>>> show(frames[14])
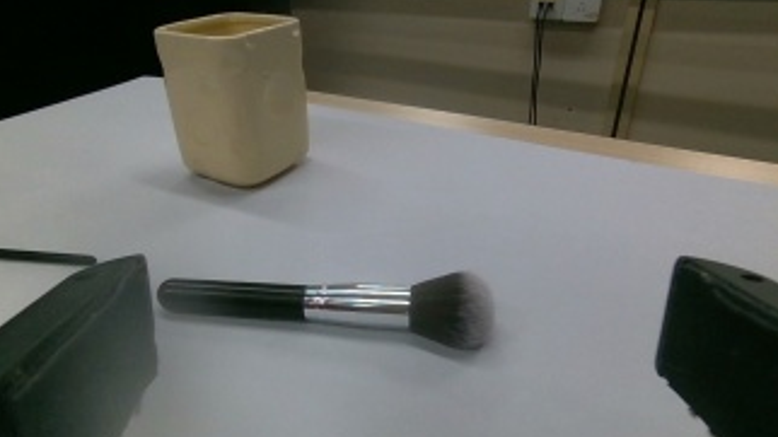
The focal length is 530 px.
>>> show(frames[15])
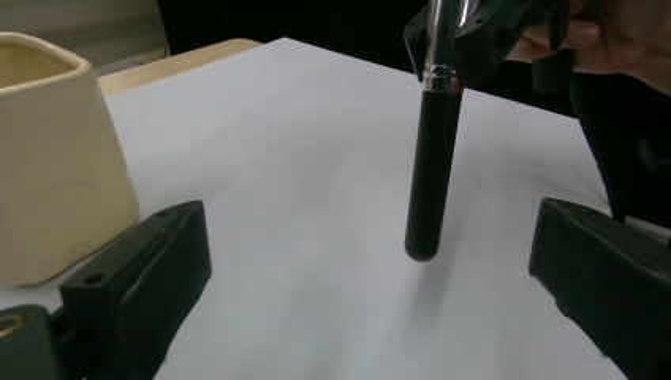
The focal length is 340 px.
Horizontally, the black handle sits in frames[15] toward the right.
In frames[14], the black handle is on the left.
